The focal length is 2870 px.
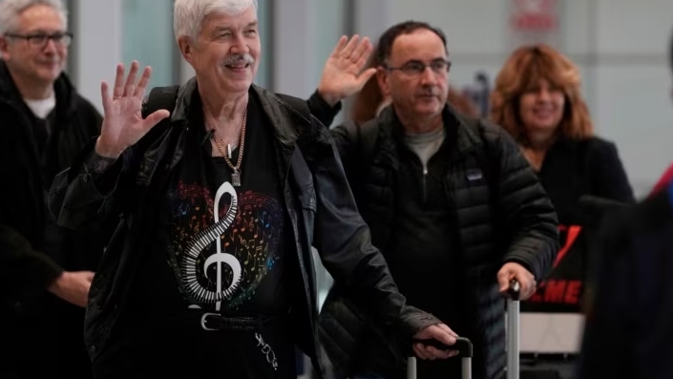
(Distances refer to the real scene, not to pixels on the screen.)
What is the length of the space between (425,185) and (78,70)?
4523 millimetres

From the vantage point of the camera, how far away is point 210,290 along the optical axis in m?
7.19

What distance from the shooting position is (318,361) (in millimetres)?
7694

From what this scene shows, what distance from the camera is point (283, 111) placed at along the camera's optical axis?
25.1ft

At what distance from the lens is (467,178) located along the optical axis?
29.4 feet

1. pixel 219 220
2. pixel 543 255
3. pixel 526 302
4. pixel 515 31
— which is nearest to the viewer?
pixel 219 220

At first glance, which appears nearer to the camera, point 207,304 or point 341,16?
point 207,304

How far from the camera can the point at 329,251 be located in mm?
7778

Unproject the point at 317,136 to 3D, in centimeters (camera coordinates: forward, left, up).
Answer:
(765, 5, 14)

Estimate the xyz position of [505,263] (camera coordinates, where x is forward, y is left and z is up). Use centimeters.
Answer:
(870, -51, -22)

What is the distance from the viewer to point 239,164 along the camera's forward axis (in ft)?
24.1

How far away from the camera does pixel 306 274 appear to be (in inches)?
292

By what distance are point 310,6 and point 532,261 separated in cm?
1327

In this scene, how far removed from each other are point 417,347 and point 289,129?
71 cm

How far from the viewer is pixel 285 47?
836 inches

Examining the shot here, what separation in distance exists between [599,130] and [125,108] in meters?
23.7

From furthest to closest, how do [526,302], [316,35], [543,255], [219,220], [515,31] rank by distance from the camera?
1. [515,31]
2. [316,35]
3. [526,302]
4. [543,255]
5. [219,220]

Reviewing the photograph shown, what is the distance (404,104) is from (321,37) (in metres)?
14.8

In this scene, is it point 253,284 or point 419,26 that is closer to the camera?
point 253,284

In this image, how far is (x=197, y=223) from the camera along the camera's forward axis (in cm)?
721

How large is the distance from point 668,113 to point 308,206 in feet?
76.8

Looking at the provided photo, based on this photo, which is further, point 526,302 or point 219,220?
point 526,302

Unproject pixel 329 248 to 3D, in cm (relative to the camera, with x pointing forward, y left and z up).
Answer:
(777, 2, -16)
